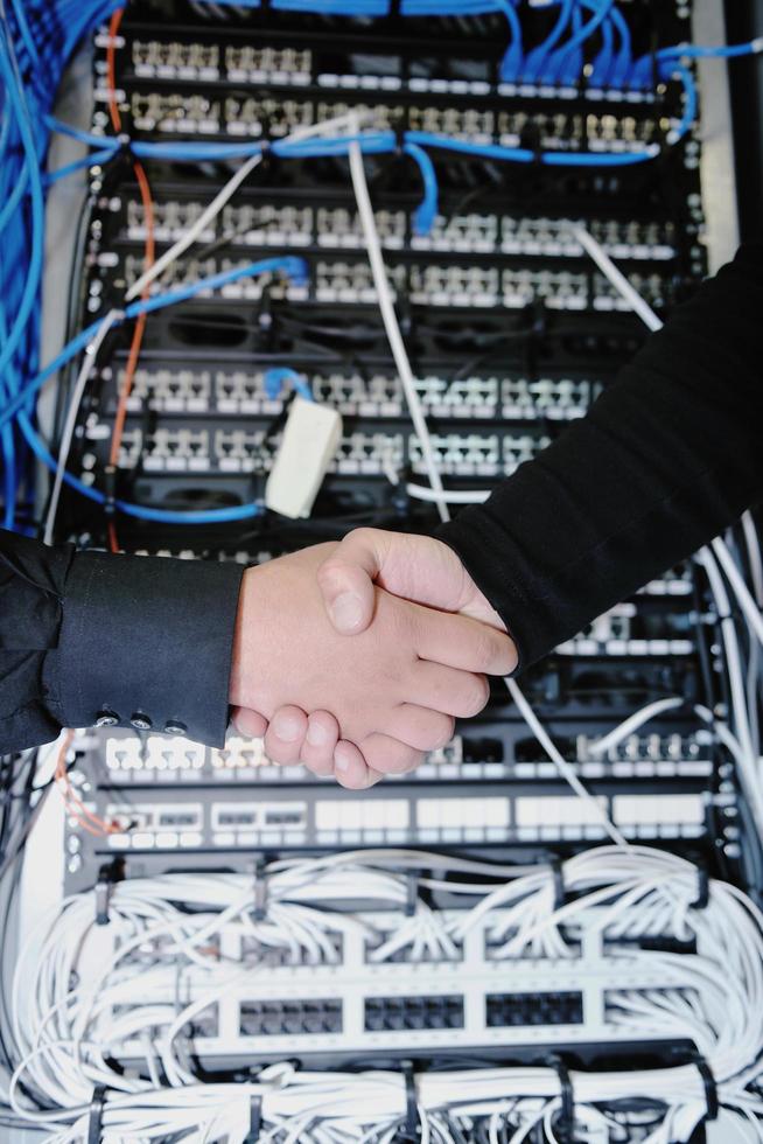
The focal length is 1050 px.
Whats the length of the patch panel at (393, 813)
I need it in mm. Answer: approx. 493 millimeters
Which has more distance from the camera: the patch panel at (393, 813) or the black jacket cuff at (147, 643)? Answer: the patch panel
